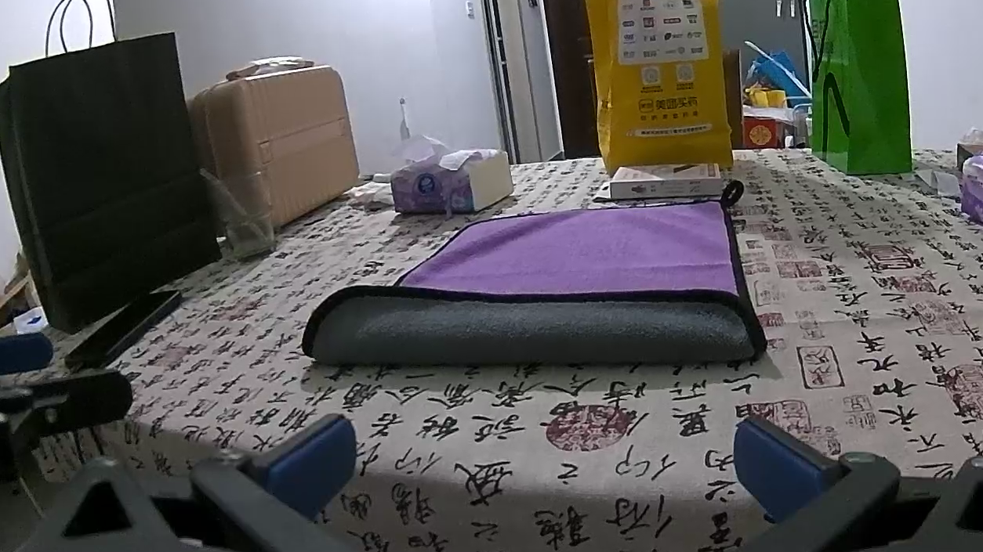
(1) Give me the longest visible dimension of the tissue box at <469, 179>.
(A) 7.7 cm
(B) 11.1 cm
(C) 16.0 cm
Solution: C
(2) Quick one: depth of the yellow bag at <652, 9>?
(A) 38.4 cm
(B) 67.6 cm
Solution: B
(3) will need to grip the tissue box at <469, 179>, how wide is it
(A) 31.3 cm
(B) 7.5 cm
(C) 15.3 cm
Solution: B
